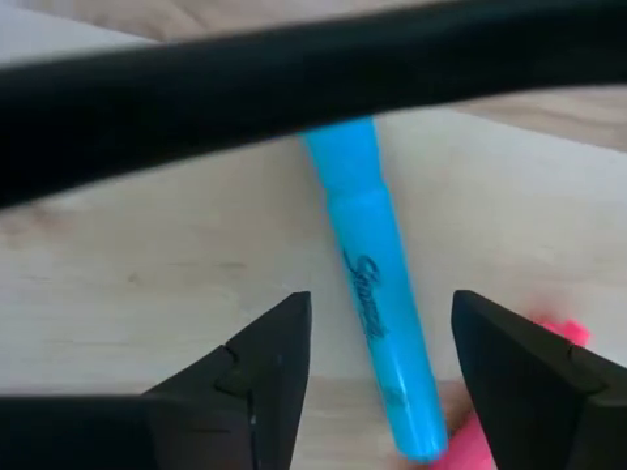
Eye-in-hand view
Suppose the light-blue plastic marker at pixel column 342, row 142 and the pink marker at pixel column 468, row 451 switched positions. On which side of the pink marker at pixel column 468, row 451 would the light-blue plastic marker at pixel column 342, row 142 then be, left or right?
right

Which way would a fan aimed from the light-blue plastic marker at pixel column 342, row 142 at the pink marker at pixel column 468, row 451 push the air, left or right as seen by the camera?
right

